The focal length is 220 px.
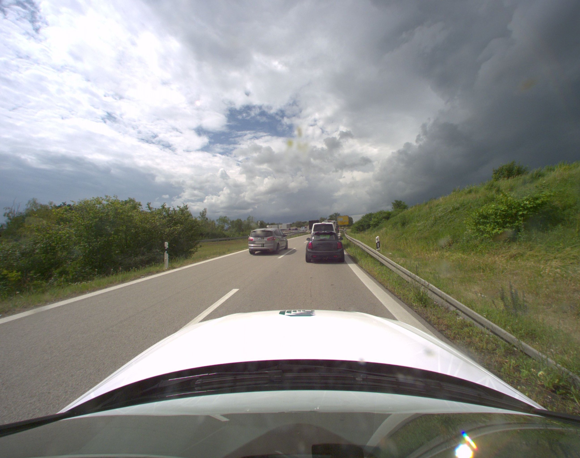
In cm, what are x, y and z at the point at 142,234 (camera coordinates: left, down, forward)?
(973, 41, 1392)

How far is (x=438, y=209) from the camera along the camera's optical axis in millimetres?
19810

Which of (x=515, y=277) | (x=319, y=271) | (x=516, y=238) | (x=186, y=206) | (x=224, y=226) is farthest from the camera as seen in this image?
(x=224, y=226)

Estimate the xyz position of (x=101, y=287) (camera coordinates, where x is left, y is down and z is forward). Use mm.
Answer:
(5457, 1673, 6149)

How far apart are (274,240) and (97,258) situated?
31.0 ft

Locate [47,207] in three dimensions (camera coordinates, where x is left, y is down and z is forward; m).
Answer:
(53.39, -4.33, 46.98)

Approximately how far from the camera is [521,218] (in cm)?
972

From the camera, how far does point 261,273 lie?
24.9 feet

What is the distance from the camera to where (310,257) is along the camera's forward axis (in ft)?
31.1

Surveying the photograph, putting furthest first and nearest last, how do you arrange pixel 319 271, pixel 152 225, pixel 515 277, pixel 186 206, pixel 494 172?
1. pixel 494 172
2. pixel 186 206
3. pixel 152 225
4. pixel 319 271
5. pixel 515 277

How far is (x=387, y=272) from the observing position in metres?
6.78

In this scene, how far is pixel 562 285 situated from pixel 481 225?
24.8ft

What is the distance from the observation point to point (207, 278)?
22.5 feet

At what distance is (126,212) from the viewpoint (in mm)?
12782

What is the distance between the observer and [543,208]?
995 cm

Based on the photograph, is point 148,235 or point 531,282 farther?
point 148,235

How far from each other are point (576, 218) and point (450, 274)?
6862mm

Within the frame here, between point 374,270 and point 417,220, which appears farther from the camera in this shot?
point 417,220

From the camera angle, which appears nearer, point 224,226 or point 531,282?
point 531,282

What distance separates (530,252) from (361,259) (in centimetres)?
615

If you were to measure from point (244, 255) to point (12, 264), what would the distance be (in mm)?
10060

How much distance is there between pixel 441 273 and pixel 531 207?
7.16 meters

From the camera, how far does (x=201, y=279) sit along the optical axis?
22.6 feet
